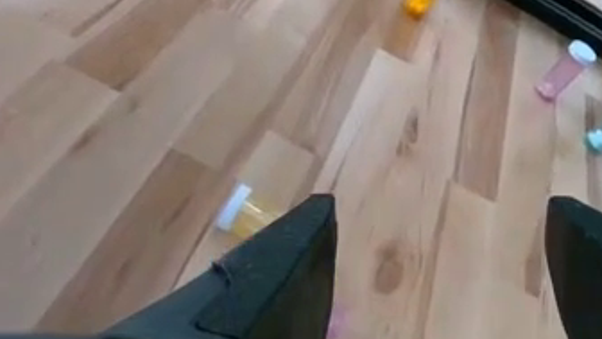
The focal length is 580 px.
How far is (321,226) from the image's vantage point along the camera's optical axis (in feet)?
0.30

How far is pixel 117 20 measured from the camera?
41.0cm

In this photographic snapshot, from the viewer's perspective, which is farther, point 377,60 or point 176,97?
point 377,60

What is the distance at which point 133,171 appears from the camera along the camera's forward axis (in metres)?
0.35

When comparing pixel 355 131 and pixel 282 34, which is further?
pixel 282 34

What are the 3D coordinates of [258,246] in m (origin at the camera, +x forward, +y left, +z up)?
(0.084, 0.005, -0.011)

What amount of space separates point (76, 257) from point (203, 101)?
12.9cm

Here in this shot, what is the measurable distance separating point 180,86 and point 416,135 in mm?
178

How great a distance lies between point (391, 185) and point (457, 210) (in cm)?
5.4

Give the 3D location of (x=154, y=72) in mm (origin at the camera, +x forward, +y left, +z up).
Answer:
(396, 93, 64)

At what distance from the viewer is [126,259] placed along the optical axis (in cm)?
32.1

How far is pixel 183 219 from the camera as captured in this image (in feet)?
1.12

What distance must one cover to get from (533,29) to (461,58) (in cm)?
14.4

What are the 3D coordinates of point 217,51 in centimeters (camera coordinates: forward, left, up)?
(42.5, 5.8, 8.5)

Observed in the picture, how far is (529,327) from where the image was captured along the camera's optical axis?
1.240 feet

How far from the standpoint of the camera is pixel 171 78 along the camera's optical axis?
39.7cm

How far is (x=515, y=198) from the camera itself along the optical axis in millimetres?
446

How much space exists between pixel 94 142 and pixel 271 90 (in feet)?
0.41

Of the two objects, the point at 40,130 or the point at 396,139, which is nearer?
the point at 40,130

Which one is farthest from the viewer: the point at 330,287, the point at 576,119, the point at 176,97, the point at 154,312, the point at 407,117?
the point at 576,119

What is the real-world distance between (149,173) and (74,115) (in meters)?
0.06

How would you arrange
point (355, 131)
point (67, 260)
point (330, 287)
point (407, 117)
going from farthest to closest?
1. point (407, 117)
2. point (355, 131)
3. point (67, 260)
4. point (330, 287)

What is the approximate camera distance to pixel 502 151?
18.60 inches
